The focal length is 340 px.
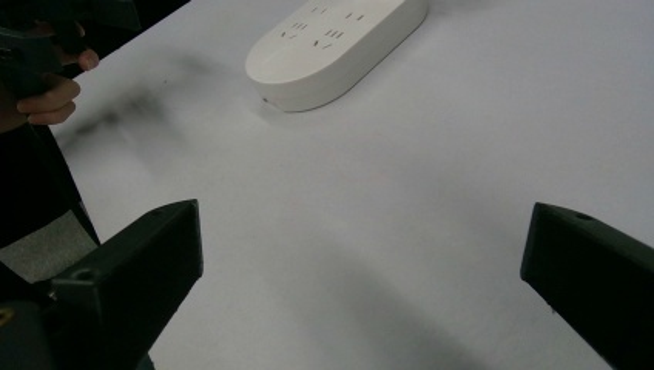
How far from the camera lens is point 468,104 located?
217mm

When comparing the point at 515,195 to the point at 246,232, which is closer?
the point at 515,195

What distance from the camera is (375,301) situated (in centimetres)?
16.3

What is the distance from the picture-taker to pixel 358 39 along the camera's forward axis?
0.807 ft

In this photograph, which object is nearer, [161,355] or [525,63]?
[161,355]

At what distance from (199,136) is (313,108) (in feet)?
0.355

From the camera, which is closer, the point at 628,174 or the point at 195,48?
the point at 628,174

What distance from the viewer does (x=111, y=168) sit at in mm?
311

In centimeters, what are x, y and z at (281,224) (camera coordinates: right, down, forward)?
(-2.8, 2.5, 21.0)

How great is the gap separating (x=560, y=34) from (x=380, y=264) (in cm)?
20.0

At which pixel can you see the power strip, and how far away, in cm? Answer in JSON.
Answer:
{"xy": [335, 47], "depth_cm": 25.0}

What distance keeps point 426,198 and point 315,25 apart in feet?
0.596

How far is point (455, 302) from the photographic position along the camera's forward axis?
0.151 metres

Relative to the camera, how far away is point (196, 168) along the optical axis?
0.270 m

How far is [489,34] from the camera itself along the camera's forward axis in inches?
9.78

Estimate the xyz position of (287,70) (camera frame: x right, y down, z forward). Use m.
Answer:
(-0.029, -0.087, 0.253)

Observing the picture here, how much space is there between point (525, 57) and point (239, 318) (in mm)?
244

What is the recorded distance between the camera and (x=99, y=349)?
0.172ft
